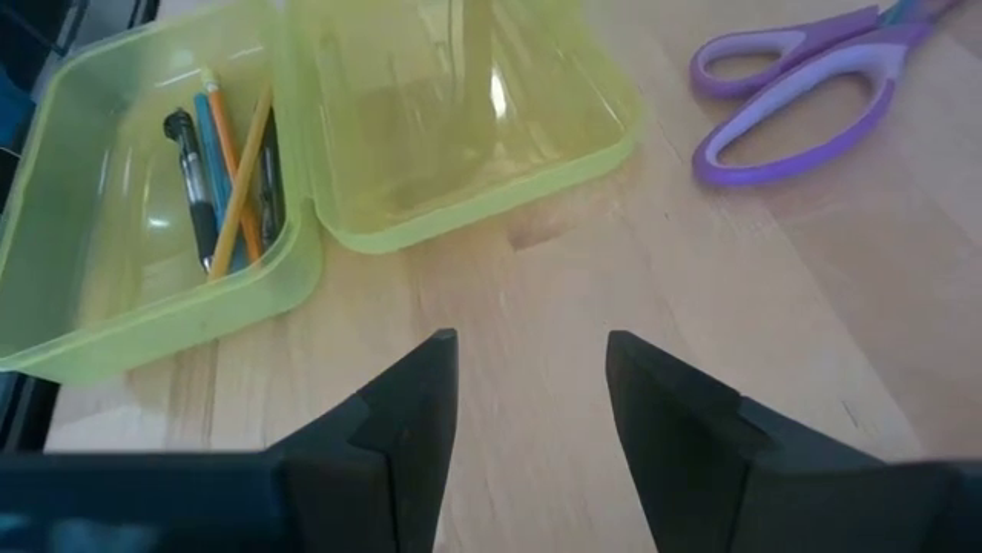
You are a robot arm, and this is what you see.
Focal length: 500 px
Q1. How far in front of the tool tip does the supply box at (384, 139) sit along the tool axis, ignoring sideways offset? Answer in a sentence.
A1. The forward offset of the supply box at (384, 139) from the gripper's fingertips along the approach axis is 17 cm.

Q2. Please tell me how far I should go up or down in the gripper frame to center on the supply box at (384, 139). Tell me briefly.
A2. It's 3 cm up in the gripper's frame.

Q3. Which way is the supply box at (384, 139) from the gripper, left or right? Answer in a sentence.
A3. In this image, the supply box at (384, 139) sits on the gripper's left.

